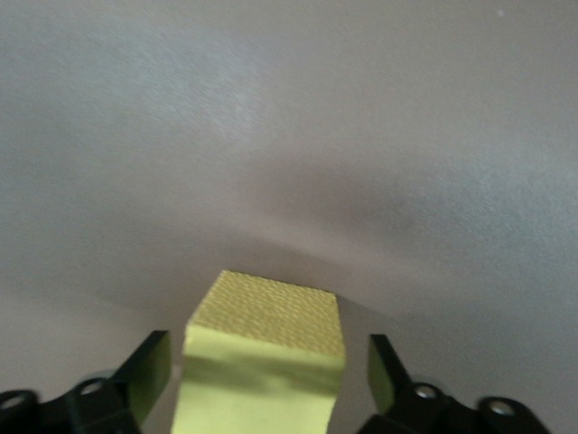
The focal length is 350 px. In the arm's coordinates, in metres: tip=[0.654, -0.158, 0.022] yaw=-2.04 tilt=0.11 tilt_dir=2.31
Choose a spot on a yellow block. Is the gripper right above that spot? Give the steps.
Yellow block: at (264, 350)
Going straight down, the gripper lands at: (269, 353)
Error right in the image ≈ 0.003 m
Error up in the image ≈ 0.021 m
Image right, in the arm's axes = (cos(yaw), sin(yaw)) = (cos(-2.04), sin(-2.04)) = (-0.452, -0.892)
Image up, in the arm's axes = (-sin(yaw), cos(yaw)) = (0.892, -0.452)
Move = error right · image right + error up · image up = 0.003 · (-0.452, -0.892) + 0.021 · (0.892, -0.452) = (0.017, -0.012) m
Target = tip + move = (0.654, -0.158) + (0.017, -0.012) = (0.671, -0.170) m
Length of the move = √(0.017² + (-0.012)²) = 0.021 m
Lined up (within 0.02 m)? 0.021 ≥ 0.02, so no
